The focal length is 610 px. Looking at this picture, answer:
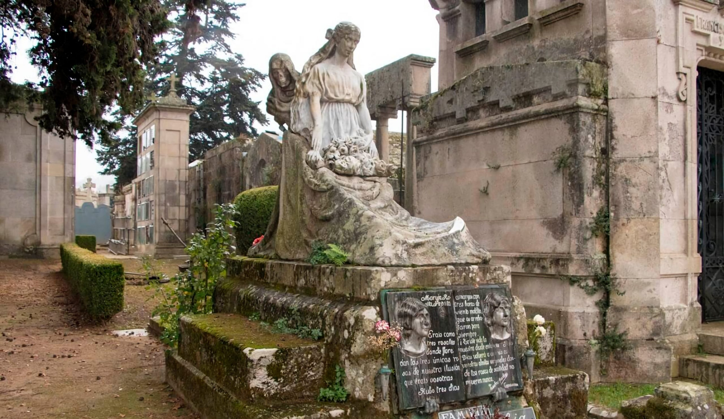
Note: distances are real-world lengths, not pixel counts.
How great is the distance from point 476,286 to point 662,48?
4.09 meters

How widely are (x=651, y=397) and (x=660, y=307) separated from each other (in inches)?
79.0

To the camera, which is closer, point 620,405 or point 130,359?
point 620,405

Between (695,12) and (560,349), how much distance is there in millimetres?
4177

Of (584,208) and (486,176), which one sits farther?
(486,176)

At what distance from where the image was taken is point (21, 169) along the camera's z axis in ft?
55.1

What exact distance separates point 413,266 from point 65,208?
15.7 metres

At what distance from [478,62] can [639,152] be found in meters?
2.87

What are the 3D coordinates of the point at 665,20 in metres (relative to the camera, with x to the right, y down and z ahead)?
(3.42, -2.12, 6.84)

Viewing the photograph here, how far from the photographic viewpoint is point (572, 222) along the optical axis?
22.1 feet

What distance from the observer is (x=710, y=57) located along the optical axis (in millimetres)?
7277

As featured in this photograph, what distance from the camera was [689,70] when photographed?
273 inches

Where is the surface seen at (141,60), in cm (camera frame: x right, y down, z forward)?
(-396, -268, 1092)

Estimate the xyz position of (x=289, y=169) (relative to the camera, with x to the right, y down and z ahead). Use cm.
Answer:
(-71, -40, 596)

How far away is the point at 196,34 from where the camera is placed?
41.8 feet

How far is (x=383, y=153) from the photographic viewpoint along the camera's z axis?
13.3 meters

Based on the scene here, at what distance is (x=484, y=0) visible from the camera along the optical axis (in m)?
8.75

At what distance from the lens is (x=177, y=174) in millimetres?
21594

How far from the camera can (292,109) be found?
606cm

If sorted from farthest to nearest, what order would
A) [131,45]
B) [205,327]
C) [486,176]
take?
[131,45], [486,176], [205,327]

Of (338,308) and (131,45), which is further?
(131,45)

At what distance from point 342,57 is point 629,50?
10.9ft

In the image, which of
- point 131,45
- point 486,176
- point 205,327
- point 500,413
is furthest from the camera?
point 131,45
